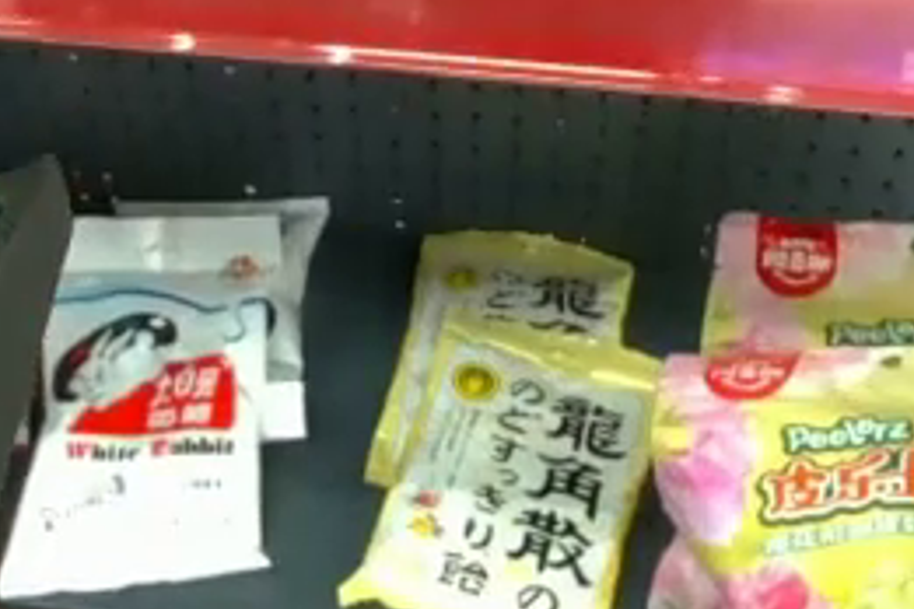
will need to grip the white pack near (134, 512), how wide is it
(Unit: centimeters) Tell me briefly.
The true width of the white pack near (134, 512) is 11.5 cm.
